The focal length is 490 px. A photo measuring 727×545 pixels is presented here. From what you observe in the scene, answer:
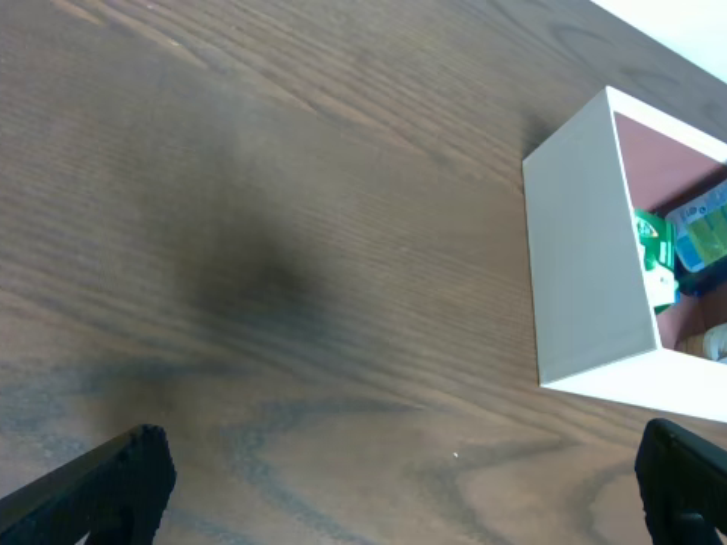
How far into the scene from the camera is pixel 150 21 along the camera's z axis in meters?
0.313

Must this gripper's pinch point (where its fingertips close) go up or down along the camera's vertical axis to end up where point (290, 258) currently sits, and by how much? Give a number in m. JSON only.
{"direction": "up", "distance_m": 0.042}

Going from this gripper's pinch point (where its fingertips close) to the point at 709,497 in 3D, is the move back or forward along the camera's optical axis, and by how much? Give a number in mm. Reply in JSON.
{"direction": "back", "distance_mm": 24}

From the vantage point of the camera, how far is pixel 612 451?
31.7 cm

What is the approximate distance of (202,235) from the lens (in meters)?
0.270

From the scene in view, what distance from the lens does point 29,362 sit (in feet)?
0.716

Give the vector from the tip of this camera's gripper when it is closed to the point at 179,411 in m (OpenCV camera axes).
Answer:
(-0.090, 0.030, 0.137)

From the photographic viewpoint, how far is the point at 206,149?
292mm

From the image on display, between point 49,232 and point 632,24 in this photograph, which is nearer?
point 49,232

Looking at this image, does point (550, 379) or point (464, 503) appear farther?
point (550, 379)

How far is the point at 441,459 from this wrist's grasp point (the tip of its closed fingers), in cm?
19.3

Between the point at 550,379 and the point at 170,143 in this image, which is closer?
the point at 170,143

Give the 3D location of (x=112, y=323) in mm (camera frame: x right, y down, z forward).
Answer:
(-117, 24, 237)

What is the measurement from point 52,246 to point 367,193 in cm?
17.7

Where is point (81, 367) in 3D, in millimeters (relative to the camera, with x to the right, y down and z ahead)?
(-125, 42, 225)

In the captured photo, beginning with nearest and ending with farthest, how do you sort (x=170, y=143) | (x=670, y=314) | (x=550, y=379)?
(x=170, y=143)
(x=550, y=379)
(x=670, y=314)

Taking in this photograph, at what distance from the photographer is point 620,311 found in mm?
264

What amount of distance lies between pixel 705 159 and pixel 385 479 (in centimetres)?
33.5

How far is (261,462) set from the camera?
0.236 metres

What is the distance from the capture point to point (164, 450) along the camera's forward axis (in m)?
0.097

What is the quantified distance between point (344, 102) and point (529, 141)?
169 mm

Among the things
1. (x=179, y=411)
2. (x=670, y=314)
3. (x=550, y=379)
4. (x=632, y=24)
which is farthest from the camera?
(x=632, y=24)

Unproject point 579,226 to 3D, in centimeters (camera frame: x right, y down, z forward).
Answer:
(14.0, -3.0, 31.0)

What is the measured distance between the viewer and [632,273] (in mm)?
261

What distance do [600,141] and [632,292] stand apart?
4.37 inches

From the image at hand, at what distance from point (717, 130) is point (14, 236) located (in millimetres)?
698

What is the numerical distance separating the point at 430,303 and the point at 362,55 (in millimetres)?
202
